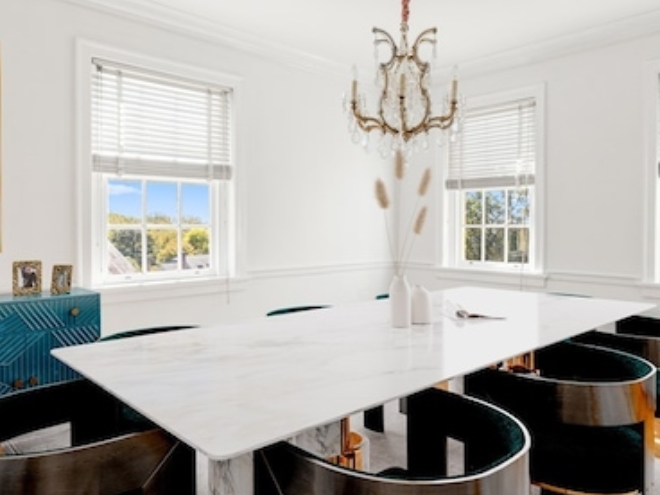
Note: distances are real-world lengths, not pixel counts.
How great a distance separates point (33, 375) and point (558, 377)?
286 cm

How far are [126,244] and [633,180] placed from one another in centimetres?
372

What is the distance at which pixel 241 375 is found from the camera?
5.59 ft

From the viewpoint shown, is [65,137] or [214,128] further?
[214,128]

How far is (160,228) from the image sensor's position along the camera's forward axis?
4219 millimetres

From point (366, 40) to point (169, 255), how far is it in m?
2.31

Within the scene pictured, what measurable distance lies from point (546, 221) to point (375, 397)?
3.33 metres

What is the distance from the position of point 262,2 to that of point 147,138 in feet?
4.16

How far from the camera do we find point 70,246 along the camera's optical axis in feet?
12.3

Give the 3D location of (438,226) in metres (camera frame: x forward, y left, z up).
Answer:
(5.22, -1.10, 0.21)

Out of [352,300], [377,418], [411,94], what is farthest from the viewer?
[352,300]

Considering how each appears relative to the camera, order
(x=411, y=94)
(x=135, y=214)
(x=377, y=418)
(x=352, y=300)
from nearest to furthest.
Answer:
1. (x=411, y=94)
2. (x=377, y=418)
3. (x=135, y=214)
4. (x=352, y=300)

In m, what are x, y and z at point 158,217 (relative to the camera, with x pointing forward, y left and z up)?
(4.21, 1.23, 0.22)

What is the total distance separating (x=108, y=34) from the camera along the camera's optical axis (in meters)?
3.84

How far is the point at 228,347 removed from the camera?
6.94 feet

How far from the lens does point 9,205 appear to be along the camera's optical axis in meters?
3.56

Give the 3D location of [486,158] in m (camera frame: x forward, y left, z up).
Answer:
(4.81, -1.48, 0.83)

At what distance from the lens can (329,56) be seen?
479cm

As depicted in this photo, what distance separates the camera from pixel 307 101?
16.1 ft

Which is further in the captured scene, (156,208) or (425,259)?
(425,259)

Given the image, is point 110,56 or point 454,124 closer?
point 454,124

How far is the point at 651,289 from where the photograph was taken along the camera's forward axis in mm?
3556

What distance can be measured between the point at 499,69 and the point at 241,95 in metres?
2.25
